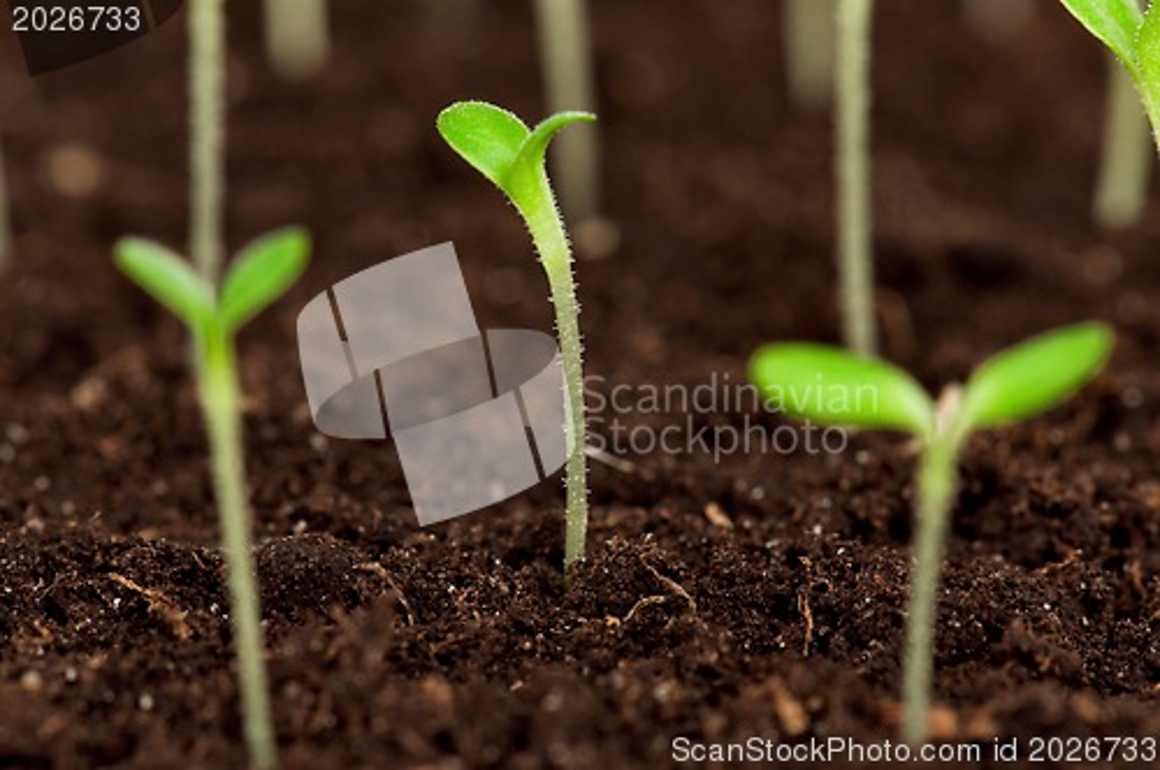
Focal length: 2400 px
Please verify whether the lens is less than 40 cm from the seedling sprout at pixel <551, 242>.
yes
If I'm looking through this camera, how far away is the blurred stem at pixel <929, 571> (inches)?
The depth is 7.4 in.
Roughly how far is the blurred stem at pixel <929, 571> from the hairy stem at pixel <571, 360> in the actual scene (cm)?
Best guess: 4.5 cm.
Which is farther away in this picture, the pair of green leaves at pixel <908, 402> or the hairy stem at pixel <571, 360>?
The hairy stem, by depth.
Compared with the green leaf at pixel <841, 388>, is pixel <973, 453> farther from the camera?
yes
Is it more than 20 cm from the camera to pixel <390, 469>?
yes
